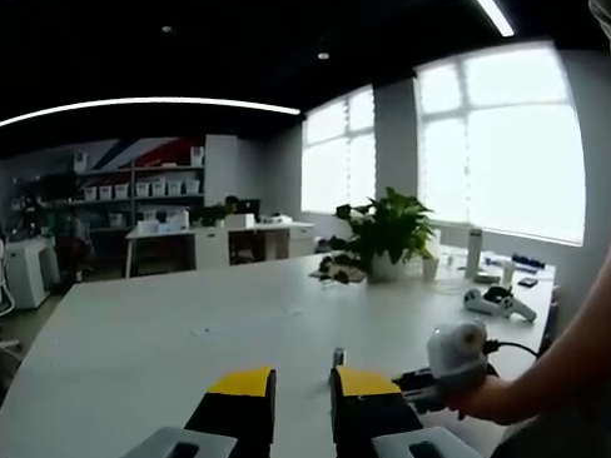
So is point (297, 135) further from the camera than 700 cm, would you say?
no
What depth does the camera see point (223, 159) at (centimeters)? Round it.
467 cm
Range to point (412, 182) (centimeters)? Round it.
275 cm
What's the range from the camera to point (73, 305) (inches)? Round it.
23 in
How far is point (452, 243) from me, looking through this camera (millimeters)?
2411 mm
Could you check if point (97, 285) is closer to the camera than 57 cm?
no
